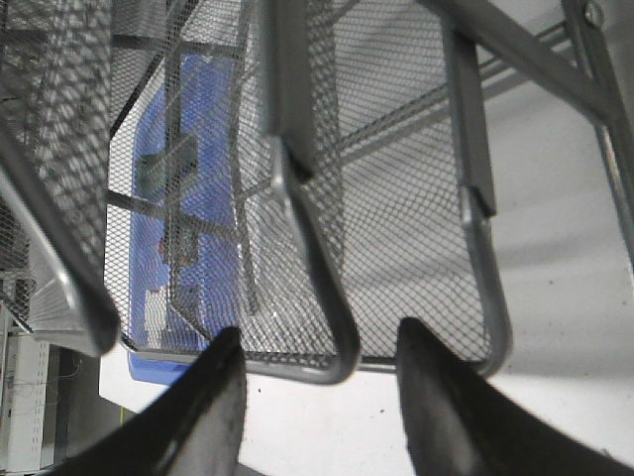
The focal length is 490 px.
### distance from the surface at column 222, row 419 to the surface at column 597, row 22? Use inches.
6.9 inches.

### Which is closest to the camera between the surface at column 185, row 375 and the surface at column 517, row 56?
The surface at column 185, row 375.

### please estimate depth for the surface at column 222, row 419
Use inches.
3.6 inches.

### I need to know which is nearer the camera, the surface at column 597, row 22 or the surface at column 492, row 142.
The surface at column 597, row 22.

